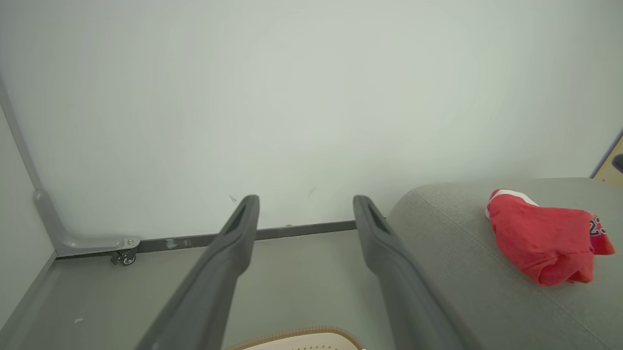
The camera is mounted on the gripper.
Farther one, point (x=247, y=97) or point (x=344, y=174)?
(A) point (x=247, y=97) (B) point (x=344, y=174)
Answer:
(B) point (x=344, y=174)
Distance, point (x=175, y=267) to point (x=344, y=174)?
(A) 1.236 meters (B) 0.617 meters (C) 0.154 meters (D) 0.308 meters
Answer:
(B) 0.617 meters
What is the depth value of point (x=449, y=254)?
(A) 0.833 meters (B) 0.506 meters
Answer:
(B) 0.506 meters
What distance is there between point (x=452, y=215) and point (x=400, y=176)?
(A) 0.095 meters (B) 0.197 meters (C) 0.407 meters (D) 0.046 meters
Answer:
(C) 0.407 meters
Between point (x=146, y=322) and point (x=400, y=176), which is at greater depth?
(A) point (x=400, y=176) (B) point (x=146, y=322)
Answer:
(A) point (x=400, y=176)
